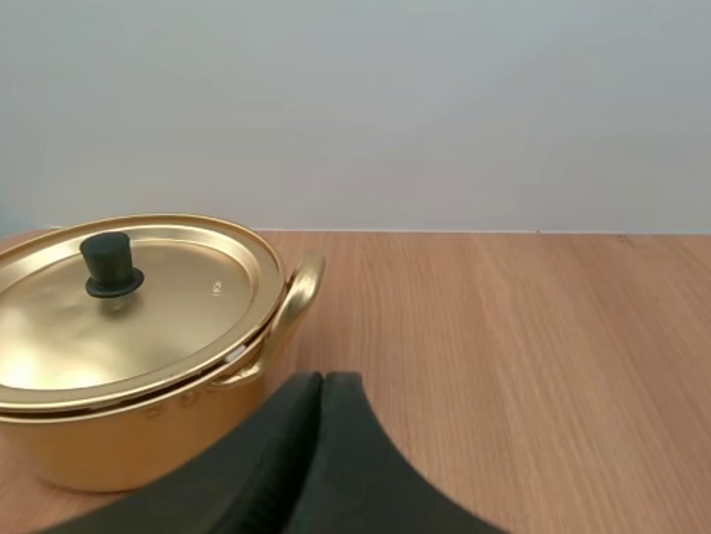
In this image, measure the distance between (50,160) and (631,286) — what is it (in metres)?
0.47

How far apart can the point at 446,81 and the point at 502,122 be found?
0.180 ft

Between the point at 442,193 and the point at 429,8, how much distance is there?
14.5 cm

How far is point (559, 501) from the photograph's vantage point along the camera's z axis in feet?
0.84

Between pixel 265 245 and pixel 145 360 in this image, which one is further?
pixel 265 245

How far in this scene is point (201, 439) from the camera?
260mm

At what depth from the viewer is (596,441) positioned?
286 millimetres

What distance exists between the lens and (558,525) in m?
0.25

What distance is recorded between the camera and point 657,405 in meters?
0.30

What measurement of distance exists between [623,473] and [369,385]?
5.47 inches

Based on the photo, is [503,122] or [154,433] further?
[503,122]

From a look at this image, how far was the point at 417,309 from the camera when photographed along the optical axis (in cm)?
39.2

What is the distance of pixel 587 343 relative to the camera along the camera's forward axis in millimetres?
353

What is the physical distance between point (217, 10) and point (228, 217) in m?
0.17

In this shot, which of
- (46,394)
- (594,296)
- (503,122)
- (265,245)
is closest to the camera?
(46,394)

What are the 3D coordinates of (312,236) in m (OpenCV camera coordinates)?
(-0.036, -0.027, 0.490)

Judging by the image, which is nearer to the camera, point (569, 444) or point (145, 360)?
point (145, 360)

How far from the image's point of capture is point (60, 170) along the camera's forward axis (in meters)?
0.48

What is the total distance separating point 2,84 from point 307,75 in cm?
23.6

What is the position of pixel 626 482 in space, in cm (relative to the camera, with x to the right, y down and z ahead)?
(12.9, 10.2, 26.4)

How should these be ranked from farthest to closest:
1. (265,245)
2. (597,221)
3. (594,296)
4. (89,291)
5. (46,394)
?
(597,221) > (594,296) > (265,245) > (89,291) > (46,394)

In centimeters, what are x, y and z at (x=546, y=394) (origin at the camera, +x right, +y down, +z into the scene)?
(10.8, 7.2, 31.7)

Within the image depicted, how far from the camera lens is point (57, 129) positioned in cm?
46.1
